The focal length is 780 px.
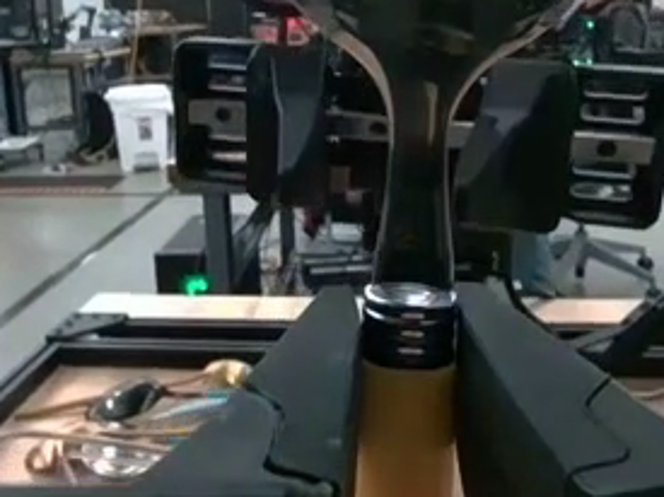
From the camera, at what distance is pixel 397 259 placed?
101mm

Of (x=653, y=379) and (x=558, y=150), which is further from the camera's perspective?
(x=653, y=379)

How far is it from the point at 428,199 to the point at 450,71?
17 millimetres

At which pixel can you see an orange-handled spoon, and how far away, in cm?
(411, 63), 9.8 cm

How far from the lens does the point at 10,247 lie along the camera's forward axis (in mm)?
3962

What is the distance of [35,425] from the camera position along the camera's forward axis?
0.63 m

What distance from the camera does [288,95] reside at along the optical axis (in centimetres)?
27.0

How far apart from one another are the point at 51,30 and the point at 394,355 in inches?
229.29

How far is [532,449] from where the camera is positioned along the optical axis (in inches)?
2.73

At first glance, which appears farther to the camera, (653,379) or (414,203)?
(653,379)

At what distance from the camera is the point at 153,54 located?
560.3 centimetres

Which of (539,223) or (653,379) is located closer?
(539,223)

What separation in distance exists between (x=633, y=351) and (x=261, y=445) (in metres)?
0.67

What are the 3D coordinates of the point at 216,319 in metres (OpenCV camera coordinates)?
(-0.114, 0.069, 0.782)

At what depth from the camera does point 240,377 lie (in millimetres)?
680

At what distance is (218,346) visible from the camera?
2.393ft

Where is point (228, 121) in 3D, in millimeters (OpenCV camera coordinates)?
(-41, -50, 306)

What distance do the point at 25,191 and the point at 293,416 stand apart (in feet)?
17.64
